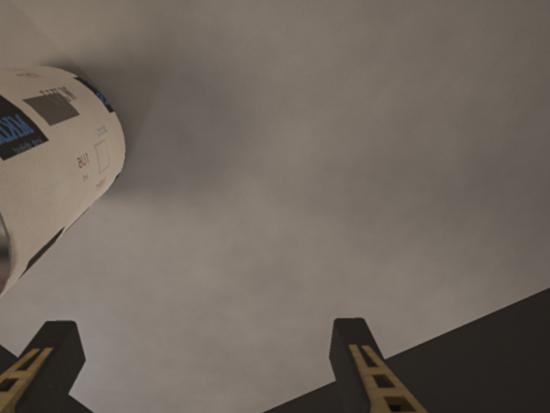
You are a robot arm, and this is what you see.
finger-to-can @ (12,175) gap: 7.3 cm
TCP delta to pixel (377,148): Right 8.9 cm, up 2.8 cm, forward 11.5 cm
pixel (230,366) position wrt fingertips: Right 0.1 cm, down 15.0 cm, forward 12.2 cm
